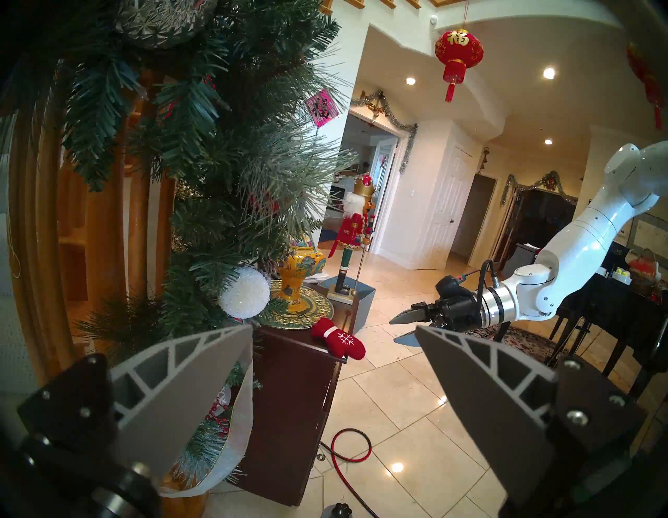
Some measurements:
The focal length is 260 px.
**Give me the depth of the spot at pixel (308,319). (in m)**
0.612m

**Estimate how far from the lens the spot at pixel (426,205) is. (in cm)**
371.7cm

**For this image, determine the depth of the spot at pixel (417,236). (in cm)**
384.6cm

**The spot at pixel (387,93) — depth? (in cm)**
326.0cm

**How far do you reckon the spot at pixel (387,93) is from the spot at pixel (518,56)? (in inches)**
68.6in

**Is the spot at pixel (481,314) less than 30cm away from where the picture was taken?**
nope

